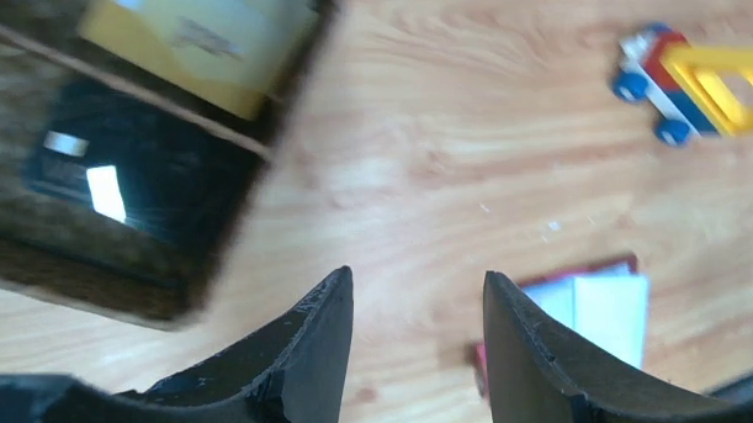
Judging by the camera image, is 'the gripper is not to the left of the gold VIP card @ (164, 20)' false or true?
True
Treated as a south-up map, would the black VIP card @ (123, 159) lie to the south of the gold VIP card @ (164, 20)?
No
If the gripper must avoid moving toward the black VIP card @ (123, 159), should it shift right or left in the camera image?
Right
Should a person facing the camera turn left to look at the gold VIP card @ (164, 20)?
No
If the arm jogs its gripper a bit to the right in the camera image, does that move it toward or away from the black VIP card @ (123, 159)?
Away from
